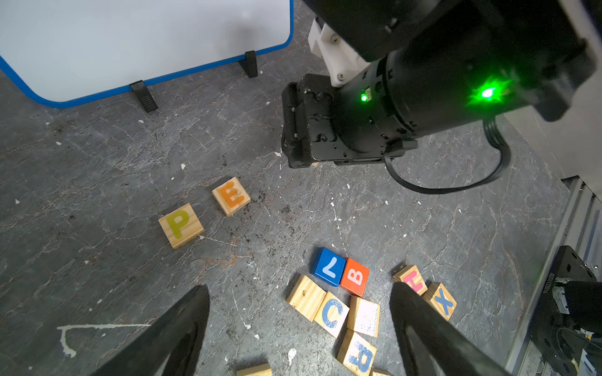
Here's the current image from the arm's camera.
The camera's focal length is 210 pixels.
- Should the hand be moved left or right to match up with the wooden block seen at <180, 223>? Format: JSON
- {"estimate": "left"}
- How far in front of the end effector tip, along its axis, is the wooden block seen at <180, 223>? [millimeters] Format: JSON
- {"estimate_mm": 101}
